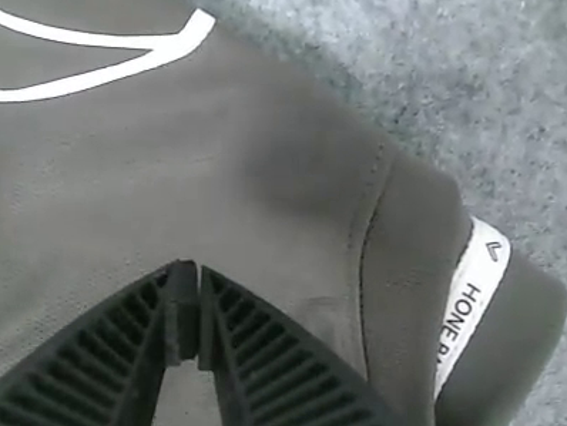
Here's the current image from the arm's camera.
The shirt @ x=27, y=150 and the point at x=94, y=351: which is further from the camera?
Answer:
the shirt @ x=27, y=150
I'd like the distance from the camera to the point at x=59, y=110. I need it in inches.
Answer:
about 5.4 in
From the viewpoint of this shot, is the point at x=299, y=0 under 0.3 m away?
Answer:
yes
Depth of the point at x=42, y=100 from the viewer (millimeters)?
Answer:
about 136 mm
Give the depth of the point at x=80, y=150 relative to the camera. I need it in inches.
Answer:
about 5.5 in
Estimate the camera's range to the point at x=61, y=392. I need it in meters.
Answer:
about 0.091 m
